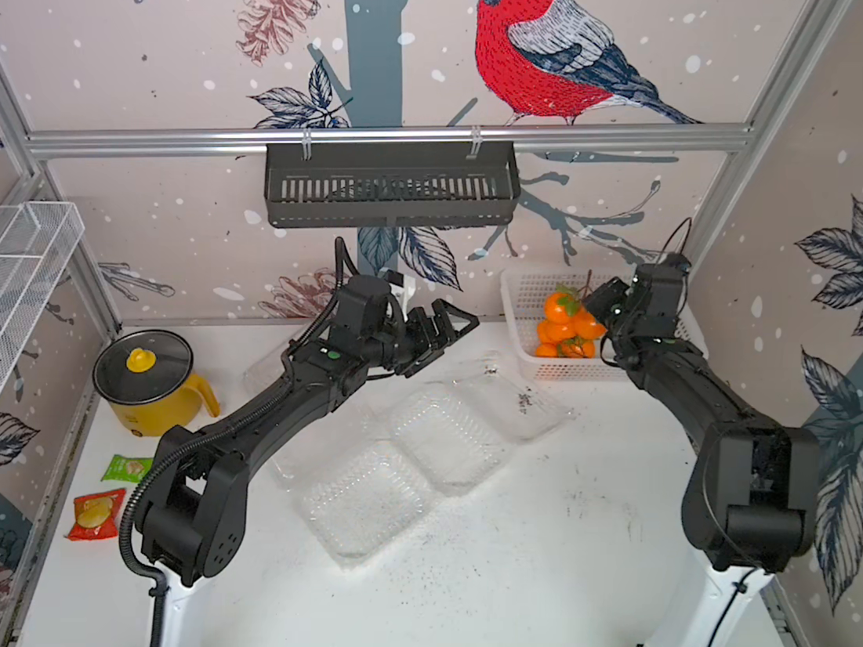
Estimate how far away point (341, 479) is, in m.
0.968
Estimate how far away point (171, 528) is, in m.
0.542
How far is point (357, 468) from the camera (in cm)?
98.2
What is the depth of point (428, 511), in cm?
94.7
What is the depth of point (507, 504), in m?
0.956
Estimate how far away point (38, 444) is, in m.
1.008
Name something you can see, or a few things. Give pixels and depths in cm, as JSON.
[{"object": "yellow pot with black lid", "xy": [150, 385], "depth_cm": 105.0}]
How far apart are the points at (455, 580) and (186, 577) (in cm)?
47.6
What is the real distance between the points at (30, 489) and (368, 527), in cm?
59.5
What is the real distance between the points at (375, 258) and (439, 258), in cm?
13.4
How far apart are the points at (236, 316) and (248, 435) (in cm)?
74.8
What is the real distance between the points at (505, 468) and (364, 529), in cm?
27.4
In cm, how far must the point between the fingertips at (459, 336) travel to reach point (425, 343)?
10.8
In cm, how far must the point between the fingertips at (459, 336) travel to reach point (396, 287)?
12.4
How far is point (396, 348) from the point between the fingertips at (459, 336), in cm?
13.7
